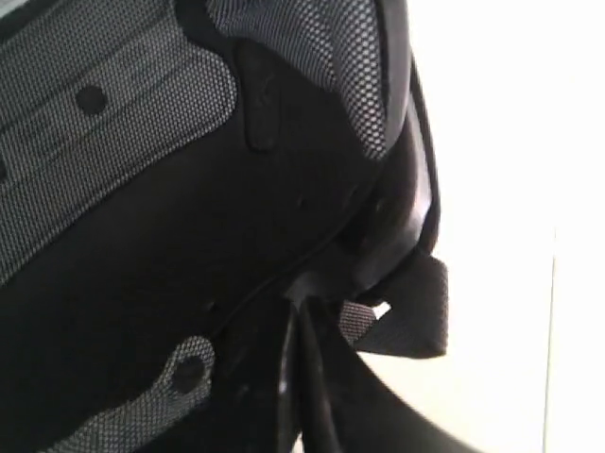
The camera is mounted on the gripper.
> Has the surface at 293,366 got more than 200 millimeters of space between it and the camera?
No.
> Has the surface at 263,433 got more than 110 millimeters of space between it and the camera?
No.
> Has the surface at 306,373 got more than 50 millimeters of space between it and the camera?
Yes.
> Has the surface at 273,410 got more than 96 millimeters of space between it and the camera?
No.
> Has the surface at 467,53 got more than 200 millimeters of space between it and the camera?
Yes.
> Has the surface at 463,98 got more than 200 millimeters of space between it and the camera?
Yes.
